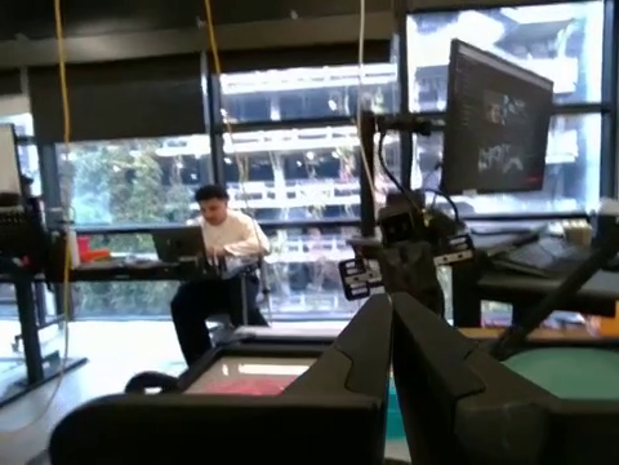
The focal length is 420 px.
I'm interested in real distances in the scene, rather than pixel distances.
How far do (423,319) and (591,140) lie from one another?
12.608ft

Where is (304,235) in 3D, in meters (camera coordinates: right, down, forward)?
(-0.029, 0.026, 3.430)

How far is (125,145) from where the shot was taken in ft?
11.61

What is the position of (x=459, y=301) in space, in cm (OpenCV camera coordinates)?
(39.0, 17.9, 104.8)

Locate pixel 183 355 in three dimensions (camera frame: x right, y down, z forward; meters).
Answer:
(-0.776, 0.768, 2.668)

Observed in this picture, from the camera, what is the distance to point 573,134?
3.15 meters

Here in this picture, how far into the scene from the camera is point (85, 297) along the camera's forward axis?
358.8 centimetres

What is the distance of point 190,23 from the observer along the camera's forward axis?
129.27 inches

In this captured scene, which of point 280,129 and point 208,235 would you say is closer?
point 208,235

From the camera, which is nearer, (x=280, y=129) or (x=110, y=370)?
(x=110, y=370)

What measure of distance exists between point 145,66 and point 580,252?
3.37 m

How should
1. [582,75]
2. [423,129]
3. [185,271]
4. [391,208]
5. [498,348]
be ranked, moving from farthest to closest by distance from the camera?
1. [582,75]
2. [185,271]
3. [423,129]
4. [498,348]
5. [391,208]

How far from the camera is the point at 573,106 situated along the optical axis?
308.9cm

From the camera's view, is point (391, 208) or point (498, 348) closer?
point (391, 208)

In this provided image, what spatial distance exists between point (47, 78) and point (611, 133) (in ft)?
14.64

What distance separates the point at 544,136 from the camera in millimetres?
1303

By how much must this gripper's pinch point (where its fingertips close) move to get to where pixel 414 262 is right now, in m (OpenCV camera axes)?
(0.112, 0.018, 0.405)

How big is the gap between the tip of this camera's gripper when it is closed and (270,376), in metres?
0.63

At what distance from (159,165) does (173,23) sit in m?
1.09

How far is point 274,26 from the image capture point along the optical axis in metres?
3.20

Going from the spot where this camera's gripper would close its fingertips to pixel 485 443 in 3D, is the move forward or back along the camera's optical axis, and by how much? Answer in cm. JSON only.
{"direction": "back", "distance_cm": 5.9}

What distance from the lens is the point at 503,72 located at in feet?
3.53

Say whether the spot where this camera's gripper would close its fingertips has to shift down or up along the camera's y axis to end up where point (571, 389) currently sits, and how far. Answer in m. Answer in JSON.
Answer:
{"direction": "down", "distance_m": 0.204}

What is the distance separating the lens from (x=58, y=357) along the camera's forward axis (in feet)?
9.60

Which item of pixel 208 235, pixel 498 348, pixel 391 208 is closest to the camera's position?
pixel 391 208

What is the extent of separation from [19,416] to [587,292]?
2.70 metres

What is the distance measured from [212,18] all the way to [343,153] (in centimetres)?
142.6
